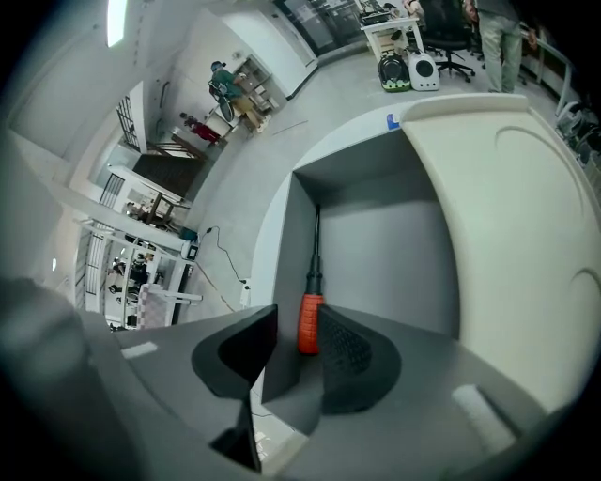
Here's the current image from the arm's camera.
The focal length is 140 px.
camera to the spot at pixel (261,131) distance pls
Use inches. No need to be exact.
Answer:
Around 91 in.
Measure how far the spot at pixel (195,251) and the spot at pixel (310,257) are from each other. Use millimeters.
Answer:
Roughly 2582 mm in a straight line.
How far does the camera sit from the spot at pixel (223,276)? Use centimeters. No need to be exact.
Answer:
The spot at pixel (223,276) sits about 142 cm away.
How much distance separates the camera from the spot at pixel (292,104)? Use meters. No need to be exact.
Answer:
2.08 m.
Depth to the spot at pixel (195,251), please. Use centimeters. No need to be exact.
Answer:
Roughly 208 cm.
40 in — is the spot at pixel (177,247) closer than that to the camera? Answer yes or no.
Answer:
No
